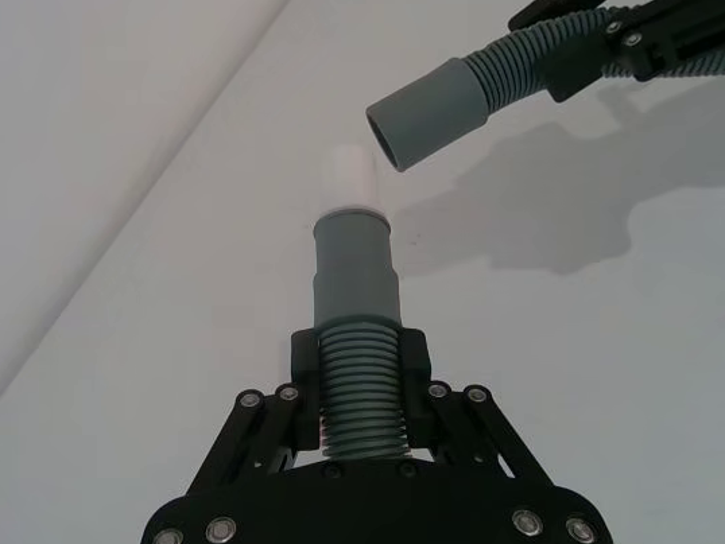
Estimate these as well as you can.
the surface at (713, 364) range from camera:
198 mm.
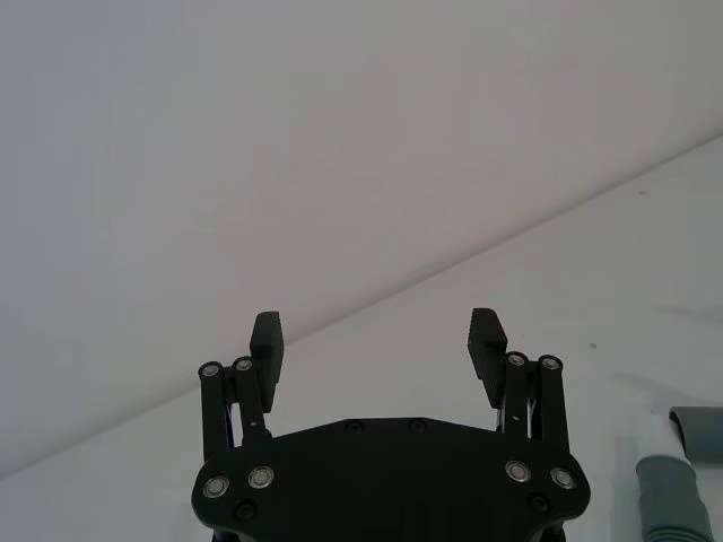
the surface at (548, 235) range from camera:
432 mm.
